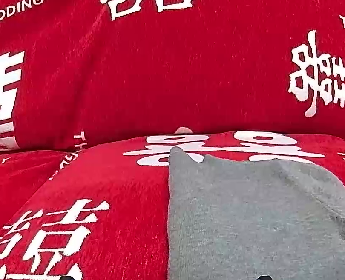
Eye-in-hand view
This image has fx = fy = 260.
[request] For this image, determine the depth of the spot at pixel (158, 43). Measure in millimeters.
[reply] ~564 millimeters
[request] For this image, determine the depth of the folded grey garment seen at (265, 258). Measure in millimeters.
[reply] ~185 millimeters
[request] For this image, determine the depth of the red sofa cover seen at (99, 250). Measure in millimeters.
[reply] ~263 millimeters
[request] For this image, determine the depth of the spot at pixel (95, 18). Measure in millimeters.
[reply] ~581 millimeters
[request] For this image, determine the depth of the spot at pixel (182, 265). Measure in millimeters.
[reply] ~188 millimeters
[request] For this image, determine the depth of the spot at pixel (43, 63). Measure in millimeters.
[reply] ~598 millimeters
